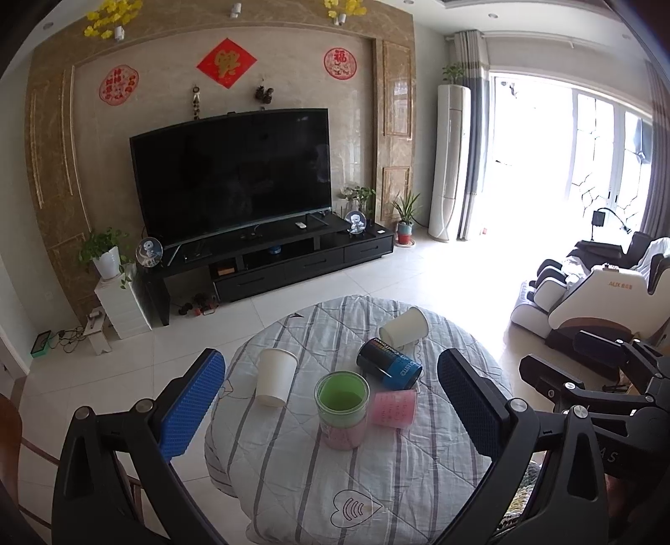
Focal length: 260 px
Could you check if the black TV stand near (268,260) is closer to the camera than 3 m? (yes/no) yes
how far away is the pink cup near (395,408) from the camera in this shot About 0.35 m.
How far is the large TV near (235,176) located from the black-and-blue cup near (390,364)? My estimate is 1.63 m.
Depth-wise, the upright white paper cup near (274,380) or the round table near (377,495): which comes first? the round table
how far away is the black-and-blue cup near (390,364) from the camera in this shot Looks like 0.42 m.
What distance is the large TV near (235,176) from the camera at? That's 1.60 m.
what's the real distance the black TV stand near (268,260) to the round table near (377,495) Roughly 1.72 m in a straight line.
